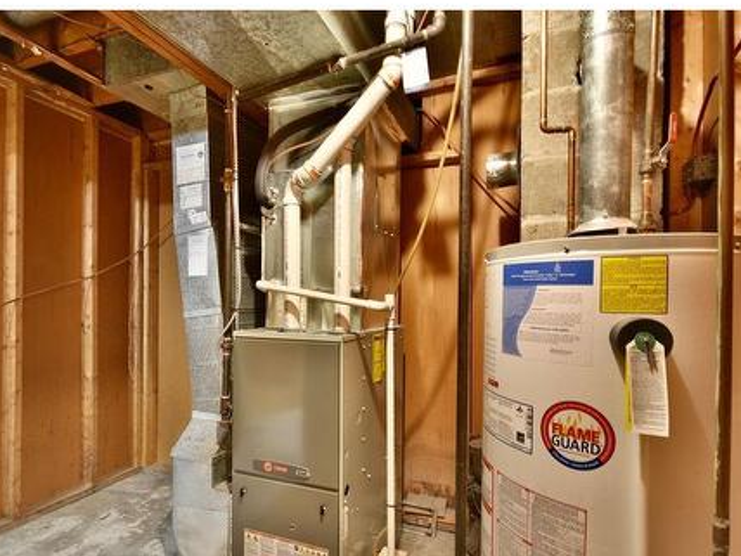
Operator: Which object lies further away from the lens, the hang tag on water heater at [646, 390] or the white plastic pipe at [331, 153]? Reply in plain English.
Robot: Between the hang tag on water heater at [646, 390] and the white plastic pipe at [331, 153], the object deeper in the scene is the white plastic pipe.
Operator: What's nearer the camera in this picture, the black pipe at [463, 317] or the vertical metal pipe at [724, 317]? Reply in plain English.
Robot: Of the black pipe at [463, 317] and the vertical metal pipe at [724, 317], the camera is closer to the vertical metal pipe.
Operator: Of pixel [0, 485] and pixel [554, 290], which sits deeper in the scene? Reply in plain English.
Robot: Of pixel [0, 485] and pixel [554, 290], the camera is farther from pixel [0, 485].
